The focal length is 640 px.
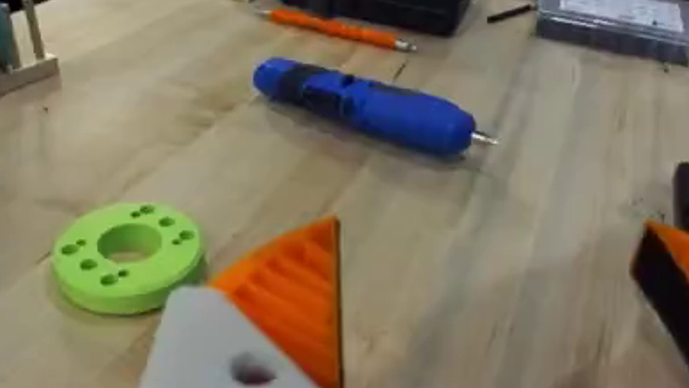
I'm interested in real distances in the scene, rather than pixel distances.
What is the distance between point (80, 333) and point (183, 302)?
0.789 feet

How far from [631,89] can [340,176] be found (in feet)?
1.28

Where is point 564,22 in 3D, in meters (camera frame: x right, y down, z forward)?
(0.271, -0.211, 0.801)

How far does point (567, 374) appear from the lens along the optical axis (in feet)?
1.21

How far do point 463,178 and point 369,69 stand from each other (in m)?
0.21

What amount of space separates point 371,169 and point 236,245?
0.477ft

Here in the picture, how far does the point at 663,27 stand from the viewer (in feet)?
2.64

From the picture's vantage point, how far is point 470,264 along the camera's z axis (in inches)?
17.36

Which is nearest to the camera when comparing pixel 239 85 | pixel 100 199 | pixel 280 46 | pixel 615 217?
pixel 100 199

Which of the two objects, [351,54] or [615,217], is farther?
[351,54]

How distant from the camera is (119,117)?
55.5 cm

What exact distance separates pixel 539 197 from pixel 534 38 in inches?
14.39

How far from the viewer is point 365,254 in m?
0.44

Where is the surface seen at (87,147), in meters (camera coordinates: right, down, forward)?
(-0.203, -0.036, 0.511)

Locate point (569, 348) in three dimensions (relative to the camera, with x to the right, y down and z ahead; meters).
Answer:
(0.135, 0.093, 0.386)

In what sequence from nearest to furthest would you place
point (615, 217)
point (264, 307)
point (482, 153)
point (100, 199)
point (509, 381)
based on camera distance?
point (264, 307) < point (509, 381) < point (100, 199) < point (615, 217) < point (482, 153)

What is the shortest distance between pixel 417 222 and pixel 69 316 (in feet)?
0.79

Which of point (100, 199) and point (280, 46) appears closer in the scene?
point (100, 199)

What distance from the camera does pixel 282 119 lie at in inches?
22.82

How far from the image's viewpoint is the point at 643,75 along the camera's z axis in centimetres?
75.0

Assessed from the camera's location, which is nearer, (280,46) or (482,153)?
(482,153)

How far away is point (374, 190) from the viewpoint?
1.646 ft

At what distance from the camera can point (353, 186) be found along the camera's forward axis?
0.50m
